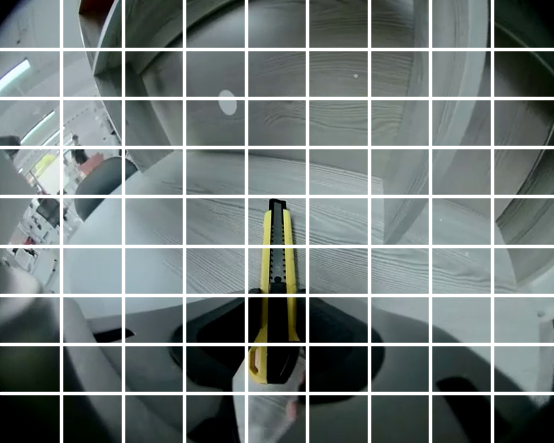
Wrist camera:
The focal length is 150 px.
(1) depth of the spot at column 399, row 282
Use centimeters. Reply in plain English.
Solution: From the lens, the spot at column 399, row 282 is about 11 cm away.
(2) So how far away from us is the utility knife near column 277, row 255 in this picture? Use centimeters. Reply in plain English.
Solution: Along the camera's viewing axis, the utility knife near column 277, row 255 is 13 cm out.
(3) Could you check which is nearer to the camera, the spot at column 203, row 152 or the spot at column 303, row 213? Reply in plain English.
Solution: For the spot at column 203, row 152 versus the spot at column 303, row 213, closer to the camera is the spot at column 303, row 213.
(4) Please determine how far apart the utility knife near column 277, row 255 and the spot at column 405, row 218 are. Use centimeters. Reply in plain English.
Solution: The segment joining the utility knife near column 277, row 255 and the spot at column 405, row 218 has a length of 12 cm.
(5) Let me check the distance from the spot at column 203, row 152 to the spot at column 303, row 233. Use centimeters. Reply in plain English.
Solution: Measured point to point, the spot at column 203, row 152 and the spot at column 303, row 233 are 37 cm apart.
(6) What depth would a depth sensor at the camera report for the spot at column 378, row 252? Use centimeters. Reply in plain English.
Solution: The spot at column 378, row 252 has a depth from the camera of 14 cm.
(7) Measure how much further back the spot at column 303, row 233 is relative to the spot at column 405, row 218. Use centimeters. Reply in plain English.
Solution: The camera's distance to the spot at column 303, row 233 is greater than its distance to the spot at column 405, row 218 by 6 cm.
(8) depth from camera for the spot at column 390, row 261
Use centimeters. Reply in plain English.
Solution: The depth of the spot at column 390, row 261 is 13 cm.
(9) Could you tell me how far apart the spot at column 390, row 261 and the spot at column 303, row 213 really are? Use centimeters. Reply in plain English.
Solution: Going straight from the spot at column 390, row 261 to the spot at column 303, row 213 covers 11 cm.
